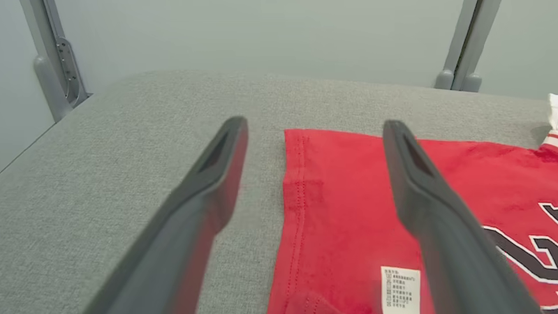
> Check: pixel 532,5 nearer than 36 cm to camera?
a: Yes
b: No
b
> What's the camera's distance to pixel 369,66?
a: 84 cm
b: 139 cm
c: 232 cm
a
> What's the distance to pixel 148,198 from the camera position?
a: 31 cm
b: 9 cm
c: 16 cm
a
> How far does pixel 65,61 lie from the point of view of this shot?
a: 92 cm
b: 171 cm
a
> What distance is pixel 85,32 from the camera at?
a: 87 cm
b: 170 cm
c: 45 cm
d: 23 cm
a
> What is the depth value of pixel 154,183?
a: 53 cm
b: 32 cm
b
